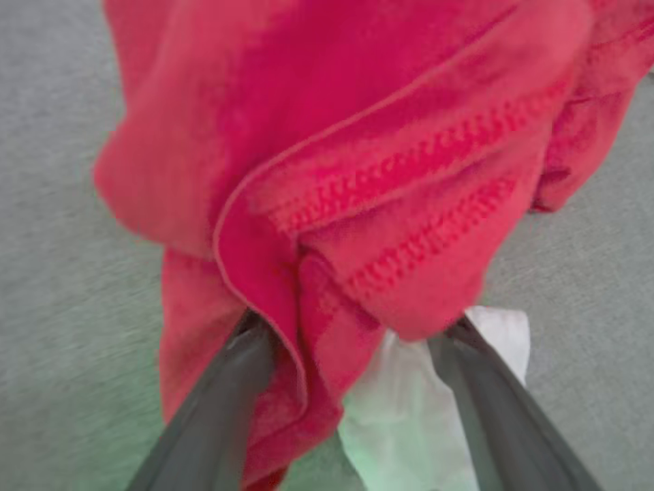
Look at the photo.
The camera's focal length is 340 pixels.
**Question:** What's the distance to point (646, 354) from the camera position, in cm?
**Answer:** Approx. 13.6 centimeters.

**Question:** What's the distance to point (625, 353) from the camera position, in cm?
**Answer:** Approx. 13.5 centimeters.

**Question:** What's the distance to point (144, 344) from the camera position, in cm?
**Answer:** Approx. 11.4 centimeters.

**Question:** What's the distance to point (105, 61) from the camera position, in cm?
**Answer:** Approx. 13.7 centimeters.

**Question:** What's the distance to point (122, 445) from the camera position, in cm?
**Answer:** Approx. 10.7 centimeters.

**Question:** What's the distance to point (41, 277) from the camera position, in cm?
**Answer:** Approx. 11.5 centimeters.

